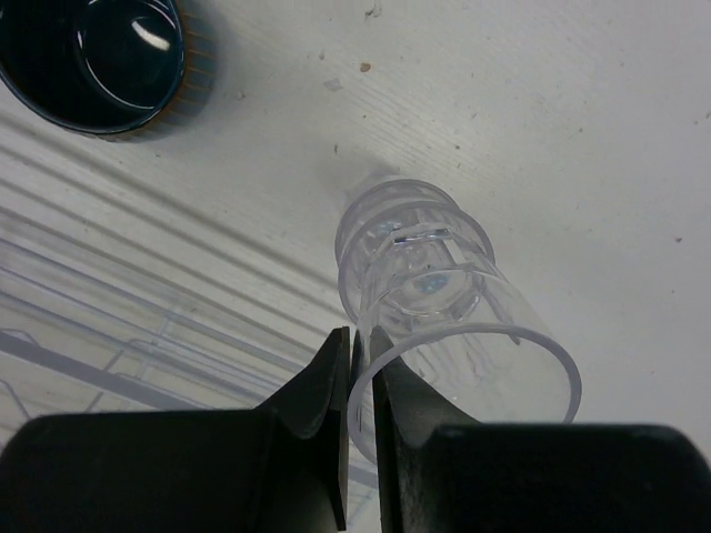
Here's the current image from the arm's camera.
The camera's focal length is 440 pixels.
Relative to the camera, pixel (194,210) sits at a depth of 10 inches.
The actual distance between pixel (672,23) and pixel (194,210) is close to 12 inches.
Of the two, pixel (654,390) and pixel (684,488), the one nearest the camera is pixel (684,488).
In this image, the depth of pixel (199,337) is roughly 11 inches.
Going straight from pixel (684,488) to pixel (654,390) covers 16 inches.
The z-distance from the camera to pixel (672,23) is 10 inches.
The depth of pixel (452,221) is 11 inches.
